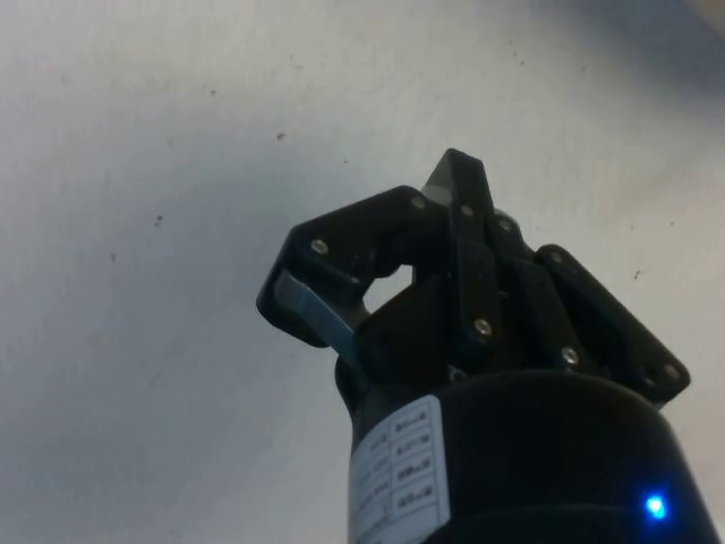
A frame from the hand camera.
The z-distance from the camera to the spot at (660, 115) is 385 millimeters.
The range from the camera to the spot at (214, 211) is 372 millimeters.
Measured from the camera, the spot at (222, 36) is 332 millimeters away.
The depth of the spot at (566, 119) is 378 millimeters.
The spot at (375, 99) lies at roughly 357 millimeters from the camera.
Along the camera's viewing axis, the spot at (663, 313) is 452 millimeters out.
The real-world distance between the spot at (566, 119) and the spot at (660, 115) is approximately 54 millimeters.
